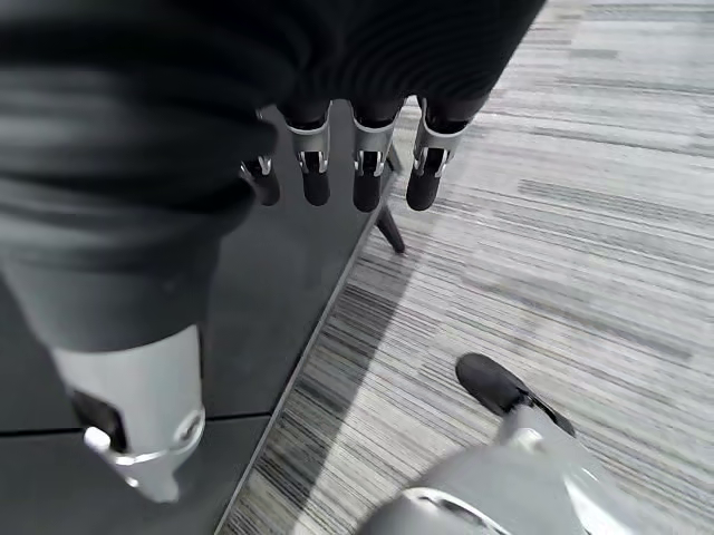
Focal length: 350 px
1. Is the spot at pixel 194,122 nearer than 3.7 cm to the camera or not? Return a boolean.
False
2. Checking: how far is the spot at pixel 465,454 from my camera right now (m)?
0.174 m.
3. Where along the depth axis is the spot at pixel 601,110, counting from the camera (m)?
0.645 m.
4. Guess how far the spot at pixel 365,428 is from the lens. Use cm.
63.5 cm.
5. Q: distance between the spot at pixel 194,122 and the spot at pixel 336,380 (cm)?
66.2 cm.
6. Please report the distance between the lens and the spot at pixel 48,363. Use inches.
8.7 in.
